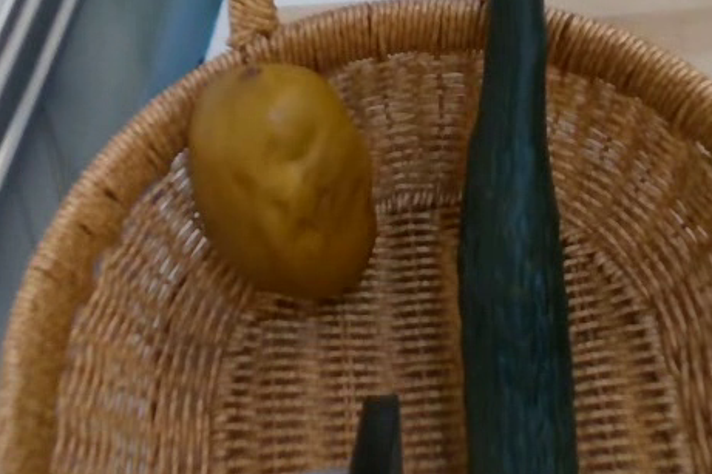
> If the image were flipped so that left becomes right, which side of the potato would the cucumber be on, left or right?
Left
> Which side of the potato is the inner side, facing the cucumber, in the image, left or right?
Right
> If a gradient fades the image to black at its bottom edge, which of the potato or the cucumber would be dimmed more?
The cucumber
